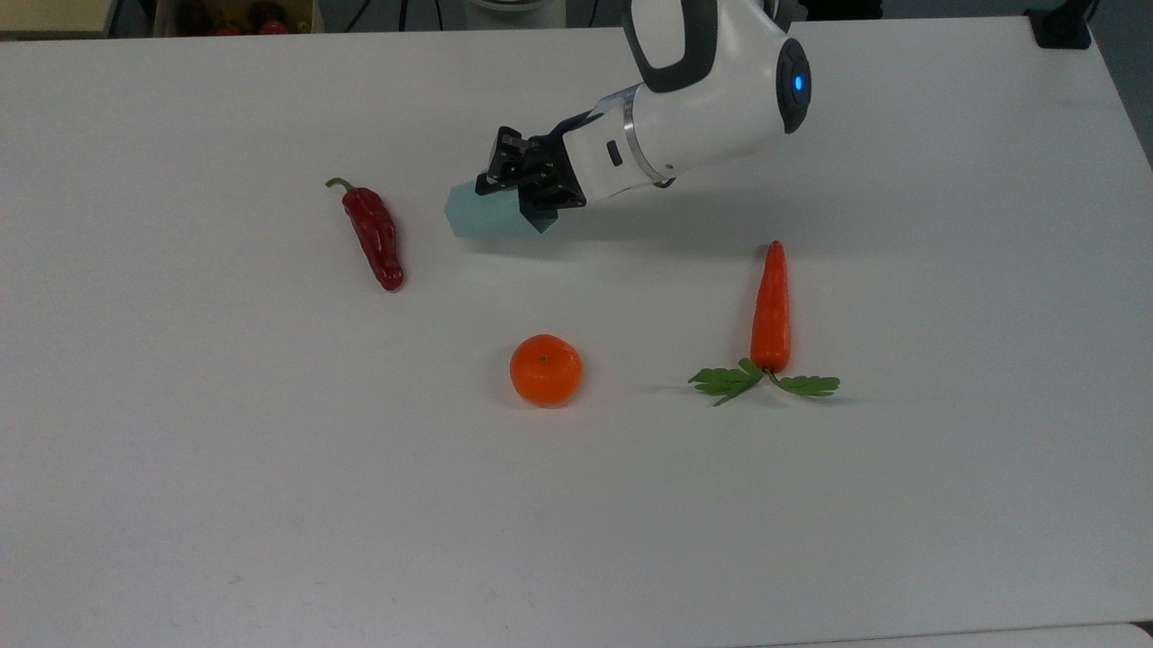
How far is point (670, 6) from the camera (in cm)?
62.1
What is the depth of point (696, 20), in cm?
61.8
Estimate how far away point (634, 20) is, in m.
0.642
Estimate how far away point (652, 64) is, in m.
0.642
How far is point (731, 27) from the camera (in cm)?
61.8
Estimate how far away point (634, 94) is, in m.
0.687
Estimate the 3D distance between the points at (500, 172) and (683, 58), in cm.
24.0
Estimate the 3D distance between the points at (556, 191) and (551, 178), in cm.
1.4
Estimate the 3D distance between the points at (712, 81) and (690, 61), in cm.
2.3
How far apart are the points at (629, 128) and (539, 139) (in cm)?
11.6
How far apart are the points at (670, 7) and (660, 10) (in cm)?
0.9
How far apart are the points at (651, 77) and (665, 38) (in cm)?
3.5
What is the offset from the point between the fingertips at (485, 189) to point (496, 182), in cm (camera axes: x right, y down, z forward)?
1.7, 0.0, -4.2
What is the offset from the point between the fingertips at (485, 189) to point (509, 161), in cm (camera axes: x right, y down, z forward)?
3.0, -2.1, -4.6
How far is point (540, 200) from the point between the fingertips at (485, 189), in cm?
6.5
